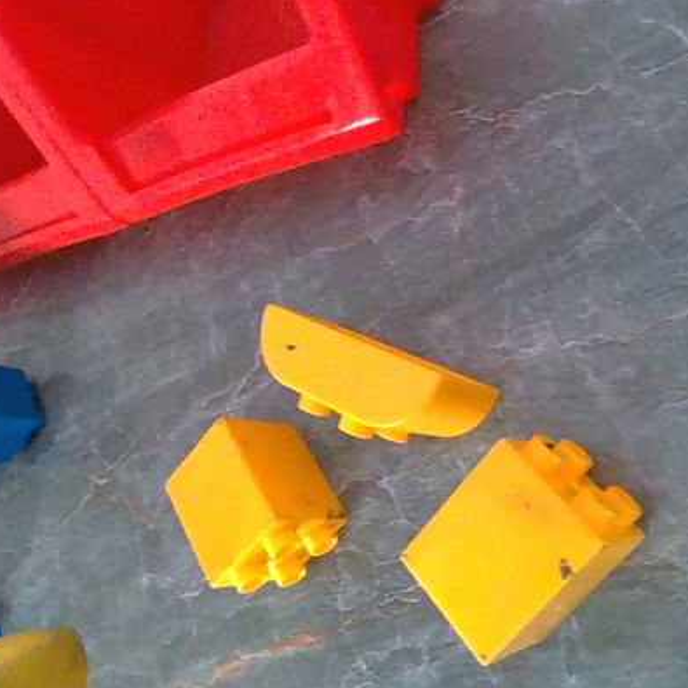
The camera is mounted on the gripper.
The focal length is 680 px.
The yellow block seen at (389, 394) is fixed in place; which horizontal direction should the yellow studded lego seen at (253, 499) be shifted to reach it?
Right
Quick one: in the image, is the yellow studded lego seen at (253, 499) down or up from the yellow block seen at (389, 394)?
Down
